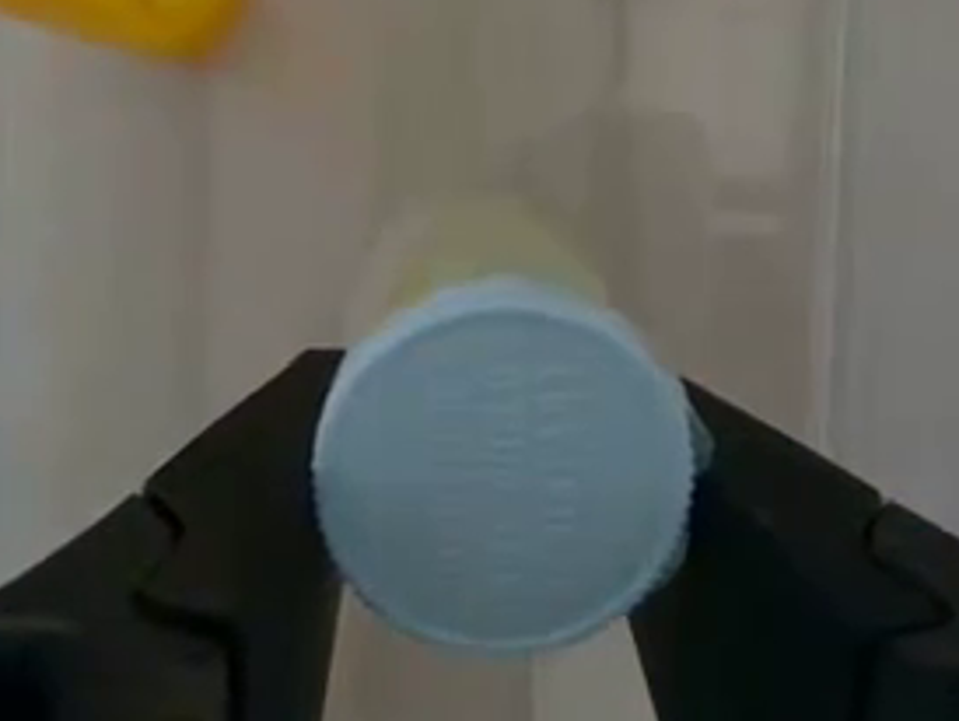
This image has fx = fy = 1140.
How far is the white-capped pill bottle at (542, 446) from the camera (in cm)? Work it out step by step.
Actual span ≈ 2.5 cm
Edges: (337, 376), (691, 497)
Span in pixels = √((691 - 337)² + (497 - 376)²) = 374 px
Distance from the camera = focal length · actual span / span in pixels = 1140 · 2.5 / 374 = 7.6 cm
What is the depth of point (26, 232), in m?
0.178
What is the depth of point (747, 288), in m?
0.156
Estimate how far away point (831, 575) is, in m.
0.065
